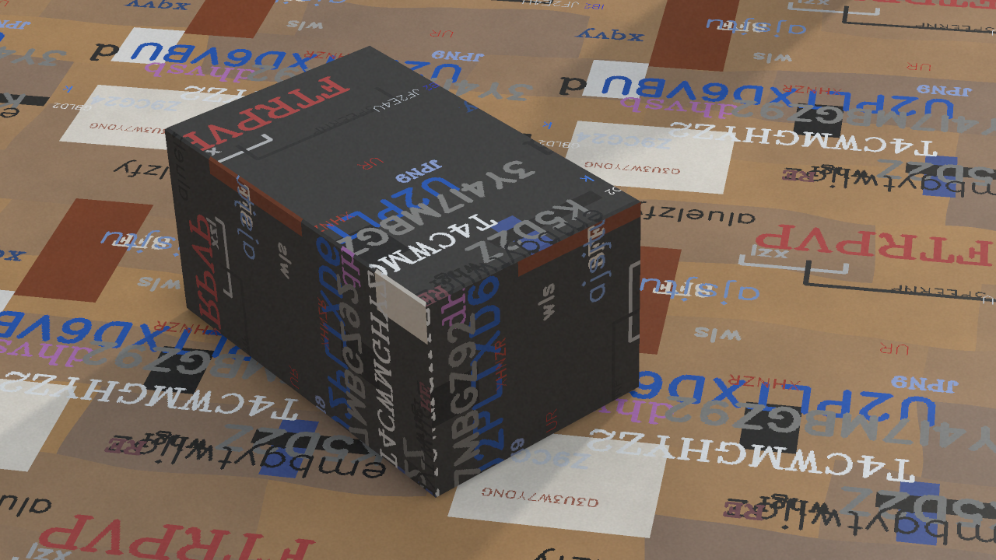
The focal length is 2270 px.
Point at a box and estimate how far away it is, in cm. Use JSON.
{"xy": [408, 263], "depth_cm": 63.8}
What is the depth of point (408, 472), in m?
0.666
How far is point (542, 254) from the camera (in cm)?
64.4
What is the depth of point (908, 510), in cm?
65.0
